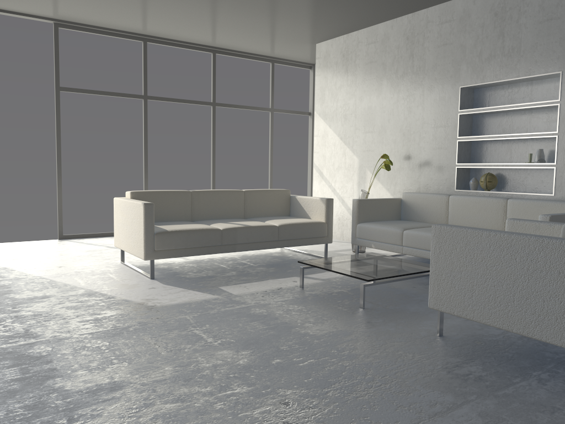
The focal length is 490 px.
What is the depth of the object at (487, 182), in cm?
454.1
